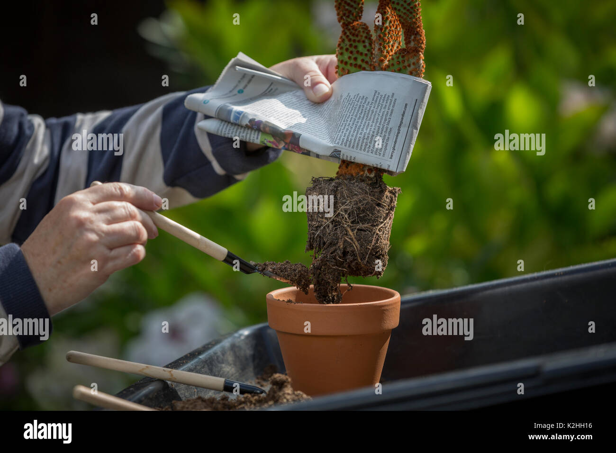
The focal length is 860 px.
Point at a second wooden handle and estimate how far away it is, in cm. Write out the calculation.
Location: (148, 370)
Endpoints: (67, 354), (224, 385)
Size in pixels = √((224 − 67)² + (385 − 354)²) = 160 px
Physical size ≈ 13.3 cm
Distance = focal length × physical size / size in pixels = 860 × 13.3 / 160 = 71.5 cm
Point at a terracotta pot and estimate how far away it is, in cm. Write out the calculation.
Location: (334, 336)
Endpoints: (279, 342), (396, 325)
Size in pixels = √((396 − 279)² + (342 − 325)²) = 118 px
Physical size ≈ 10.3 cm
Distance = focal length × physical size / size in pixels = 860 × 10.3 / 118 = 75.1 cm
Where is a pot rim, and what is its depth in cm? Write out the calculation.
Location: (333, 315)
Endpoints: (268, 315), (398, 315)
Size in pixels = 398 − 268 = 130 px
Physical size ≈ 11.2 cm
Distance = focal length × physical size / size in pixels = 860 × 11.2 / 130 = 74.1 cm
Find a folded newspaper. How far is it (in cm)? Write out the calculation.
Location: (315, 126)
Endpoints: (186, 100), (421, 122)
Size in pixels = √((421 − 186)² + (122 − 100)²) = 236 px
Physical size ≈ 21.0 cm
Distance = focal length × physical size / size in pixels = 860 × 21.0 / 236 = 76.5 cm
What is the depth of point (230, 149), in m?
0.912
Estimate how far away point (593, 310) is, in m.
0.789
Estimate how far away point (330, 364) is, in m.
0.743
